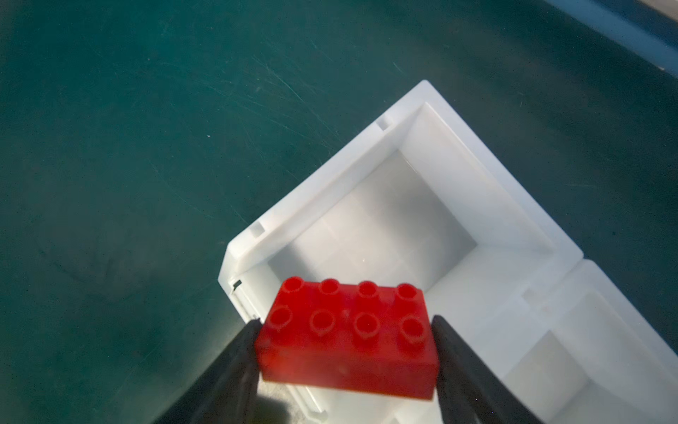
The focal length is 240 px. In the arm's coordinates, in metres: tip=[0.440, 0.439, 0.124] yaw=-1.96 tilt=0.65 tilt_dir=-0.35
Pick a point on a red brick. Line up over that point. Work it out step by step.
Red brick: pixel (345, 351)
Where the gripper would land: (339, 340)
Offset right in the picture ≈ 0.003 m
Offset up in the picture ≈ 0.002 m
Picture right, in the arm's axes = (cos(yaw), sin(yaw)) = (cos(-1.96), sin(-1.96)) = (-0.379, -0.925)
Picture up, in the arm's axes = (-sin(yaw), cos(yaw)) = (0.925, -0.379)
Move = offset right × picture right + offset up × picture up = 0.003 × (-0.379, -0.925) + 0.002 × (0.925, -0.379) = (0.001, -0.004) m
New position = tip + move = (0.440, 0.439) + (0.001, -0.004) = (0.441, 0.435) m
Distance to move = √(0.001² + (-0.004)²) = 0.004 m
Lined up already (within 0.02 m)? 0.004 < 0.02, so yes
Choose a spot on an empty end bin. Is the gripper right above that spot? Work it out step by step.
Empty end bin: pixel (331, 176)
Where the gripper would land: (339, 340)
Offset right in the picture ≈ -0.005 m
Offset up in the picture ≈ 0.073 m
Picture right, in the arm's axes = (cos(yaw), sin(yaw)) = (cos(-1.96), sin(-1.96)) = (-0.379, -0.925)
Picture up, in the arm's axes = (-sin(yaw), cos(yaw)) = (0.925, -0.379)
Move = offset right × picture right + offset up × picture up = -0.005 × (-0.379, -0.925) + 0.073 × (0.925, -0.379) = (0.069, -0.023) m
New position = tip + move = (0.440, 0.439) + (0.069, -0.023) = (0.509, 0.416) m
Distance to move = √(0.069² + (-0.023)²) = 0.073 m
Lined up (within 0.02 m)? 0.073 ≥ 0.02, so no
